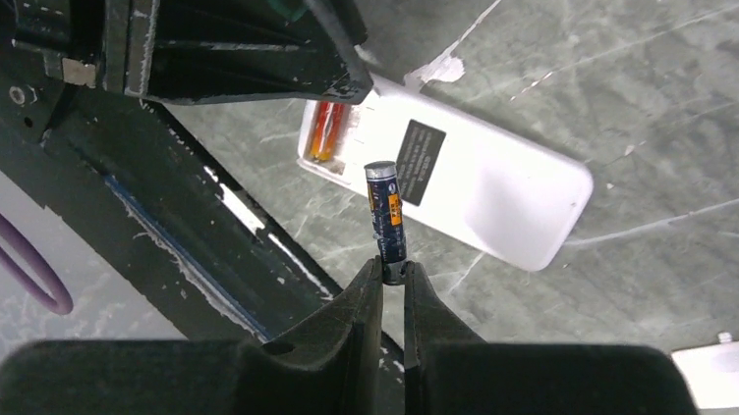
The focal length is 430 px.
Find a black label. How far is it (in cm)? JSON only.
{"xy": [426, 137], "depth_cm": 18.5}
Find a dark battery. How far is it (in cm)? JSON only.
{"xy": [381, 177], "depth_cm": 13.2}
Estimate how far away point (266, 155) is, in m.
0.23
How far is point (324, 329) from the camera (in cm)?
8.5
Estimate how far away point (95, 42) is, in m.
0.11
